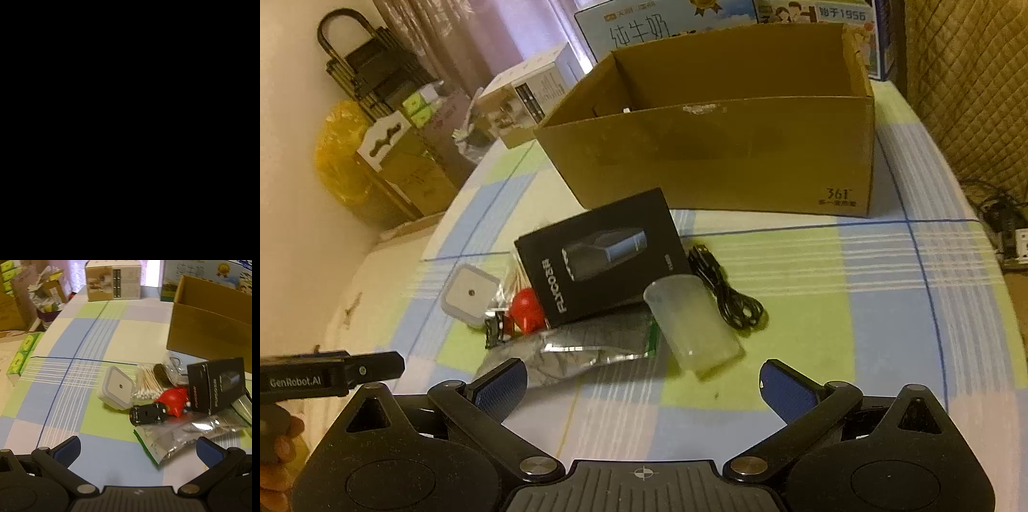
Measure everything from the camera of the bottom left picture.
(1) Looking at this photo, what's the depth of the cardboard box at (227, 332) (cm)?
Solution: 32 centimetres
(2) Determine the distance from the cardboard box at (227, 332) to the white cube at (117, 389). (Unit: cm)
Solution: 25 centimetres
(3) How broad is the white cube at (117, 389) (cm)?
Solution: 7 centimetres
